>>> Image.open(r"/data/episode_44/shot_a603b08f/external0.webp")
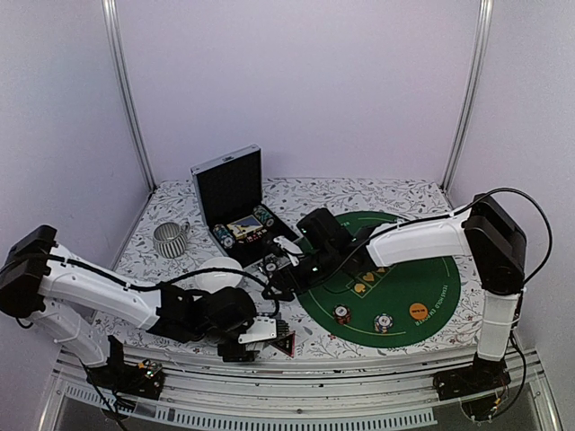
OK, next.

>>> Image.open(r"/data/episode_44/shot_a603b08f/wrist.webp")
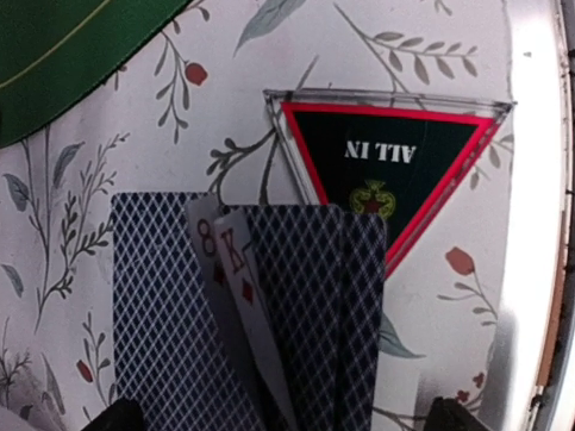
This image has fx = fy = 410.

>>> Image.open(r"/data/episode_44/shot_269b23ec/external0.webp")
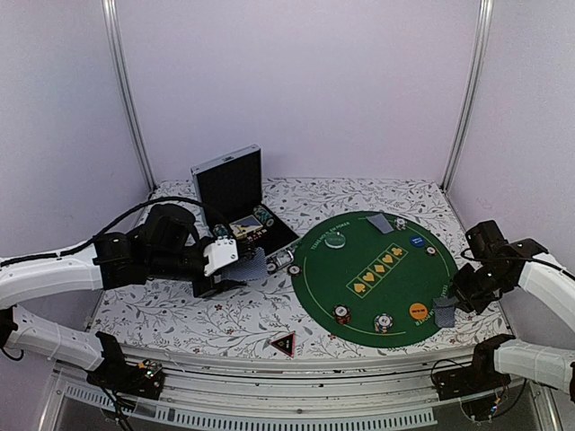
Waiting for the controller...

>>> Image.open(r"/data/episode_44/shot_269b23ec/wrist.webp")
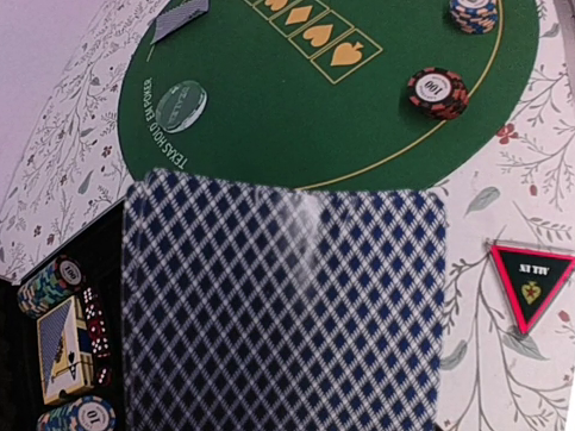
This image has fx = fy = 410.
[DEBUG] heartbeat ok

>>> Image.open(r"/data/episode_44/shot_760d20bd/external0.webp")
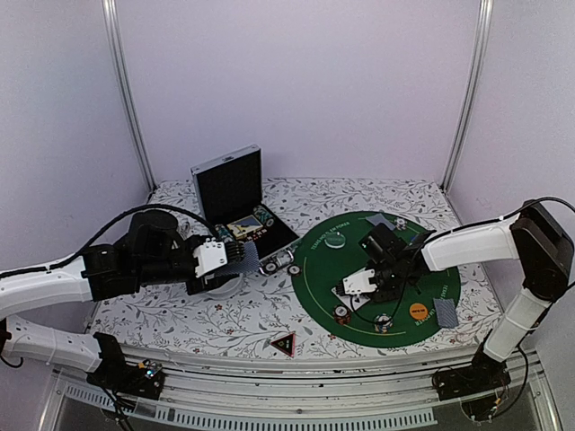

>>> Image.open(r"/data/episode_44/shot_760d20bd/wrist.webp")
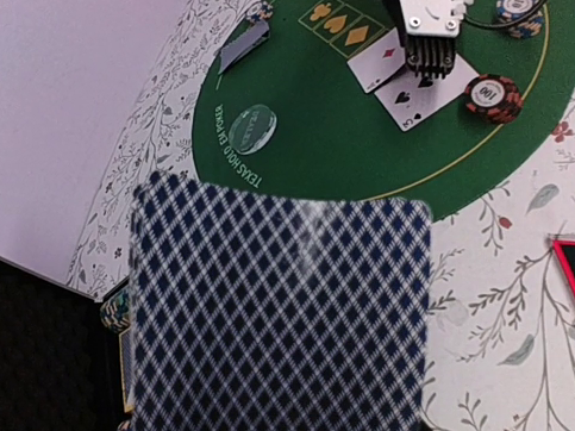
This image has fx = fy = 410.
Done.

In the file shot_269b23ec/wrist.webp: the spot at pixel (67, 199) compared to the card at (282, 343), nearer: the card at (282, 343)
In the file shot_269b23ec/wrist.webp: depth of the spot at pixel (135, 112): 44 cm
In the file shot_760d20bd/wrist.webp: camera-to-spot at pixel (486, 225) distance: 26 cm
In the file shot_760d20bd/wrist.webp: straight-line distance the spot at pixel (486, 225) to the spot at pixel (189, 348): 25 cm
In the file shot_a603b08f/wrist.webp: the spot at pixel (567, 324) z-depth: 10 cm
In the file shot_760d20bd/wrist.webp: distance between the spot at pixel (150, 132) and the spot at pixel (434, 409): 54 cm
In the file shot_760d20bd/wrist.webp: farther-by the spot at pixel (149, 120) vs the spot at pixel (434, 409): 39 cm
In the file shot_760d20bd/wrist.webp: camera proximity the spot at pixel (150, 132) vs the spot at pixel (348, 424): the spot at pixel (348, 424)
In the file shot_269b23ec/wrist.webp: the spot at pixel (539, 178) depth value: 24 cm
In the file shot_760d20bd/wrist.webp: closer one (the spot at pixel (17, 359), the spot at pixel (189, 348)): the spot at pixel (189, 348)
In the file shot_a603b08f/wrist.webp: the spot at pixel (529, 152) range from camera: 10 cm
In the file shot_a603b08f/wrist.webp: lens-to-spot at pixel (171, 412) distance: 11 cm
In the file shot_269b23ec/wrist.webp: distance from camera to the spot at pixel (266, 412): 6 cm
